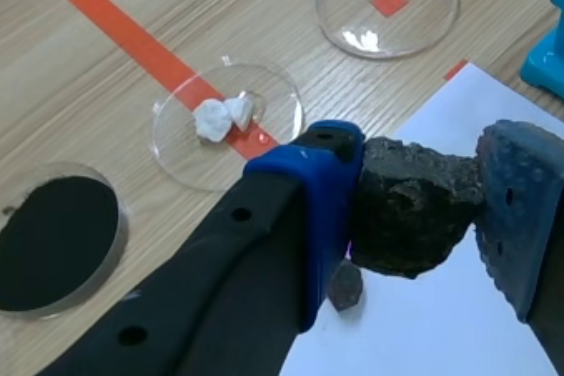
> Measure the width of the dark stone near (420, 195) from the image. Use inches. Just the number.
0.9
